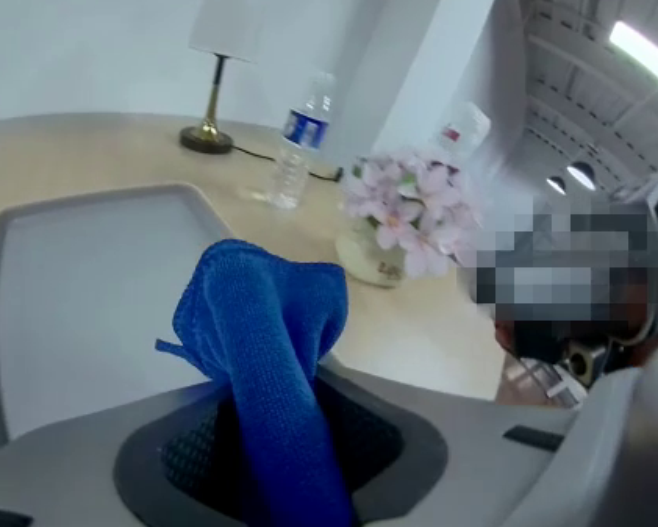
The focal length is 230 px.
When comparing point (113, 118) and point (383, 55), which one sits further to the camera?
point (383, 55)

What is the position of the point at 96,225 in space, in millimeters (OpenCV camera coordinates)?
(-249, -40, 175)

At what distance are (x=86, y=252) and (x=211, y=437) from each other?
8.88 inches

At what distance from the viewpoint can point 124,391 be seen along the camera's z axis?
0.111 metres

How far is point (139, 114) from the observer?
1.528 feet

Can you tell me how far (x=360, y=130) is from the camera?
1003mm

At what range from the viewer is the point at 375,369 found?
252 millimetres

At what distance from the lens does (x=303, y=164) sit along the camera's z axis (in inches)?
14.38

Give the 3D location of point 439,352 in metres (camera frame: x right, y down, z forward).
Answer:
(0.160, 0.125, 0.324)

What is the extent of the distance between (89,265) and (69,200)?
10.2 centimetres

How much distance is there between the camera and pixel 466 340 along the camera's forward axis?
37.9cm

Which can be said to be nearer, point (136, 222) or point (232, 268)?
point (232, 268)

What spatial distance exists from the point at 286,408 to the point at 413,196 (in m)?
0.236

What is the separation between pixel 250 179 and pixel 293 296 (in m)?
0.407

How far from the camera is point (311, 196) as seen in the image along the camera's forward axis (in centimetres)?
50.1

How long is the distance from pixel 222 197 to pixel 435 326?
1.305 feet

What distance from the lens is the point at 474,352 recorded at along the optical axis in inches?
14.34

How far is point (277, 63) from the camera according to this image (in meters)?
0.677

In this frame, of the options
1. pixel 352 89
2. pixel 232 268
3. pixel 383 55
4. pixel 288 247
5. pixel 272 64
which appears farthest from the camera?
pixel 352 89

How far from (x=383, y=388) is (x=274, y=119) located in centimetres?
100.6

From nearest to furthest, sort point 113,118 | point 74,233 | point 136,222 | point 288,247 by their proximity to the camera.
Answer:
1. point 74,233
2. point 136,222
3. point 288,247
4. point 113,118

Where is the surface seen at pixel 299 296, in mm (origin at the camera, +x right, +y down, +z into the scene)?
(-13, 15, 108)
